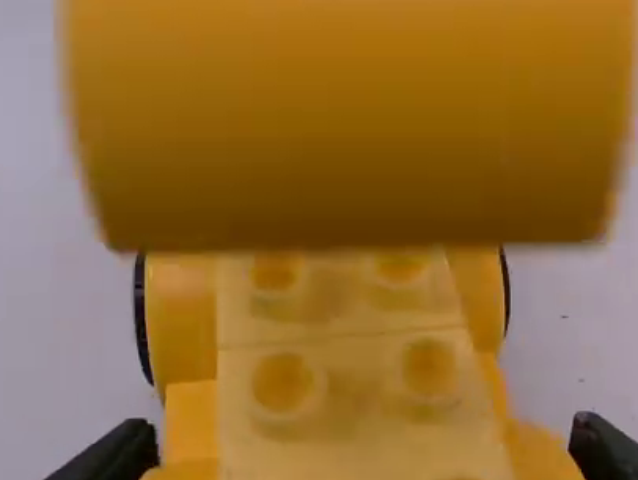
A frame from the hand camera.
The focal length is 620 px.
[request] How far off is the yellow block near column 366, row 43 from whoever took this picture?
A) 2.7in B) 1.4in
[reply] B
[request] wrist view, how much up or down to line the jaws with the yellow block near column 366, row 43?
A) up: 2.6in B) down: 2.6in
[reply] A
